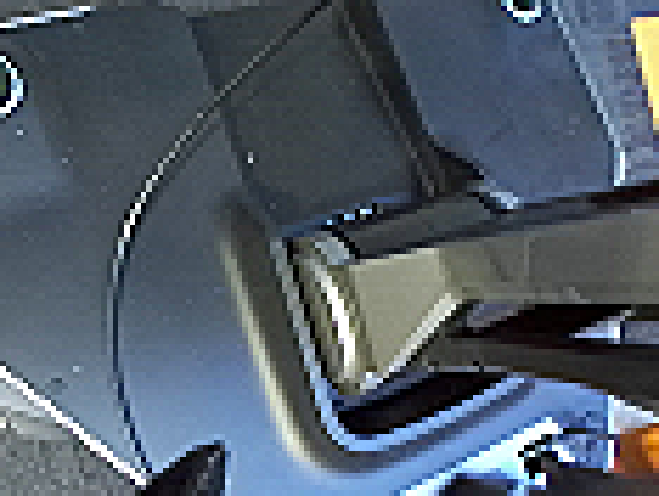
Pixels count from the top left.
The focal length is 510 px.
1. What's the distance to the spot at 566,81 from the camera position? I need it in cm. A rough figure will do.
59 cm
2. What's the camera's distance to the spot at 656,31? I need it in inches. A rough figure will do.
43 in
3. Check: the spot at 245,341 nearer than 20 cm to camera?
No
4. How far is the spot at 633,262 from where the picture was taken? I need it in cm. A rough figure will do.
18 cm
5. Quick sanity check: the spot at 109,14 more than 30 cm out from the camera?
Yes
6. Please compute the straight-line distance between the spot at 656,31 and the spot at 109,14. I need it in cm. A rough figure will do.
111 cm
